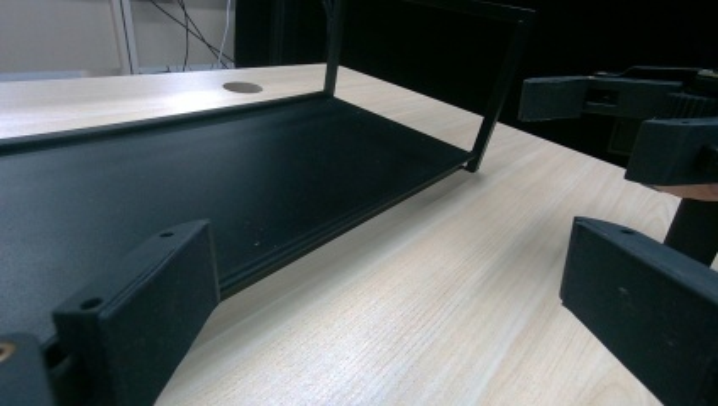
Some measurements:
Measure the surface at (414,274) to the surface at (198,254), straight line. 14.8 centimetres.
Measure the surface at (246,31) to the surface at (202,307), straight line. 161.1 centimetres.
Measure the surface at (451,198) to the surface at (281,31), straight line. 123.4 centimetres.
